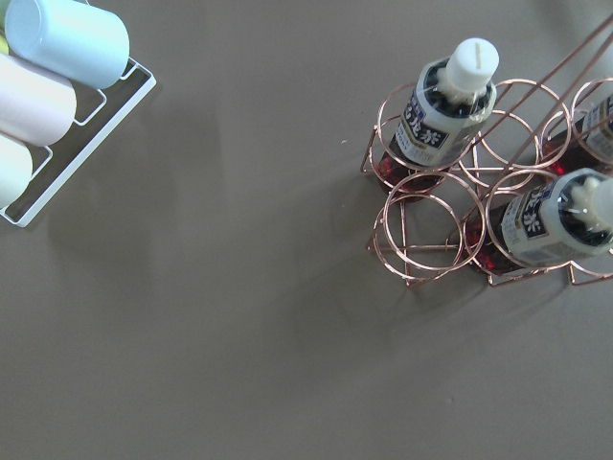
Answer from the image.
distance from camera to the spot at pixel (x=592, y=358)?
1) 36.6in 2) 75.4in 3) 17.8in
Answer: 3) 17.8in
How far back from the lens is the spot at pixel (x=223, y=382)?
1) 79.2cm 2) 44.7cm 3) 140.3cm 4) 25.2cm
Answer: 2) 44.7cm
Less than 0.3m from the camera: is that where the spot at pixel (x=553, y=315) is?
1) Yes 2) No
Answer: 2) No
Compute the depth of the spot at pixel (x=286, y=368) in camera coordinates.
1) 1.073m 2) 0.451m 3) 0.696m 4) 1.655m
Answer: 2) 0.451m
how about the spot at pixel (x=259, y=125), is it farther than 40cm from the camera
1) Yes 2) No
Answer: 1) Yes
